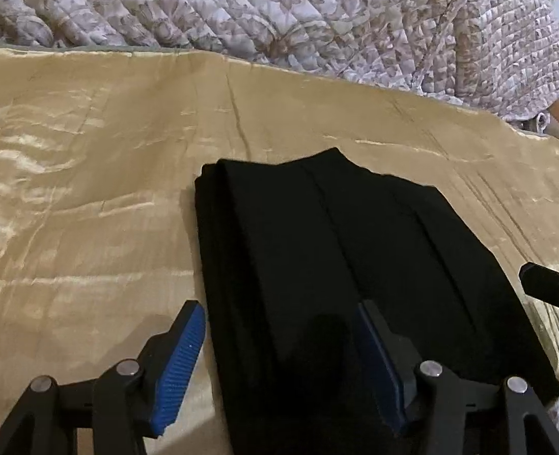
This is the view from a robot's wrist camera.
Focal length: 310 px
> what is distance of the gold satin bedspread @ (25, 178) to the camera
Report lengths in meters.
0.166
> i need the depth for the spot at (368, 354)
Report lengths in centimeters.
9.7
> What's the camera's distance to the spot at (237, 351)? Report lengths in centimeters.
12.5
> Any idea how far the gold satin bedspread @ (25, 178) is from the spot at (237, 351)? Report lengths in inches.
7.4
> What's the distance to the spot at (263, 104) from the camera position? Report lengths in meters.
0.301
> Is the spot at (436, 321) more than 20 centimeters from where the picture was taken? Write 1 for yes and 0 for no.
0
